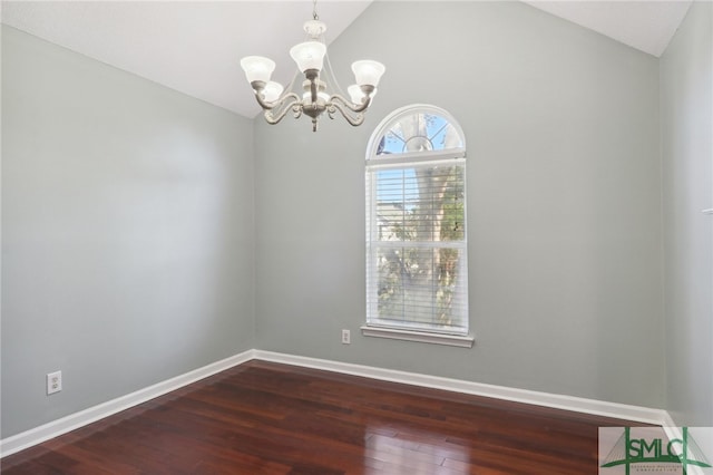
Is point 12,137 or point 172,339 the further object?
point 172,339

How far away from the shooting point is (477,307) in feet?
10.7

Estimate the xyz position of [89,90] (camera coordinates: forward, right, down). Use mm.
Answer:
(2826, -1815, -996)

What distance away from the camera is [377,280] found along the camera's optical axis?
12.2 feet

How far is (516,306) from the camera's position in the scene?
3.12 metres

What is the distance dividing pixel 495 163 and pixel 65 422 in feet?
11.3

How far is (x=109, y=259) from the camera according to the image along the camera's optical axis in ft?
9.62

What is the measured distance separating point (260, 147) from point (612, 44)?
121 inches

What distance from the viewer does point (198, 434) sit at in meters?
2.62

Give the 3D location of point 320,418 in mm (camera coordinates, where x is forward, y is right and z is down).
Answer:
(2830, -247, 1233)

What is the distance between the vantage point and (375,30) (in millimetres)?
3635

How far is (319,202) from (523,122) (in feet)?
6.08

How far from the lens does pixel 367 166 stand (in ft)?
12.1

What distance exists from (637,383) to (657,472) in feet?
2.35

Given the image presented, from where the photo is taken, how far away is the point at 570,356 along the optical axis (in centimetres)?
295

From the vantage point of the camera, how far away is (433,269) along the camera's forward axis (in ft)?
11.5

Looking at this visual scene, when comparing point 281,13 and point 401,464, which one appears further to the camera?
point 281,13

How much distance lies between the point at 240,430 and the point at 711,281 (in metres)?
2.69

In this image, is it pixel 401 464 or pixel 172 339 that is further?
pixel 172 339

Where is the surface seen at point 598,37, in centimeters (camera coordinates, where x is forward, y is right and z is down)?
(285, 166, -137)

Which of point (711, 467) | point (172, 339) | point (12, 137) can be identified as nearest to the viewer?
point (711, 467)

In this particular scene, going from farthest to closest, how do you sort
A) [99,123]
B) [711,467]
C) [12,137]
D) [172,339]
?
[172,339] > [99,123] > [12,137] > [711,467]

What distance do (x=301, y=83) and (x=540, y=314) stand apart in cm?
292
